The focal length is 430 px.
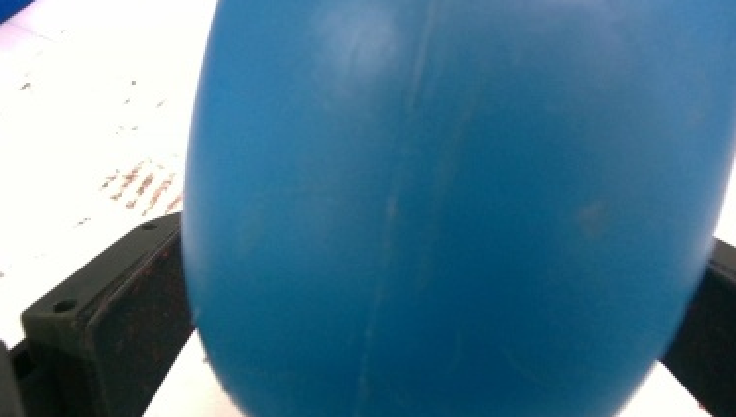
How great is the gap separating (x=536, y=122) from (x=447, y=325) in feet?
0.081

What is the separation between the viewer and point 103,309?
0.062 metres

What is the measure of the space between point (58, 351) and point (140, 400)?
0.017m

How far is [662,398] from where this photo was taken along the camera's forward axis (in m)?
0.165

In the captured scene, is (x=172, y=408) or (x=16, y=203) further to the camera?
(x=16, y=203)

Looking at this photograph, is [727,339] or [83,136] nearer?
[727,339]

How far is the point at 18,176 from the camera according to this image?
24.3cm

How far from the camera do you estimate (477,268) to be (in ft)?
0.158

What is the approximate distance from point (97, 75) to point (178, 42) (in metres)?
0.057

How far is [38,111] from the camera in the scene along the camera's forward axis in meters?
0.269

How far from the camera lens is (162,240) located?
0.079m

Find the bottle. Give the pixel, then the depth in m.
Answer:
(461,191), 0.046 m

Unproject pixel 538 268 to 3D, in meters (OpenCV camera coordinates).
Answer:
(0.019, 0.007, 0.048)

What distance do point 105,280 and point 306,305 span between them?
1.47 inches

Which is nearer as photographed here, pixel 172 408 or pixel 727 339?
pixel 727 339

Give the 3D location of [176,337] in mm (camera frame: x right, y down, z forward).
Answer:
(-37, 25, 83)

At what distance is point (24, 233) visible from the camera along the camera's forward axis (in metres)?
0.222

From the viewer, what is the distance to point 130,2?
324mm
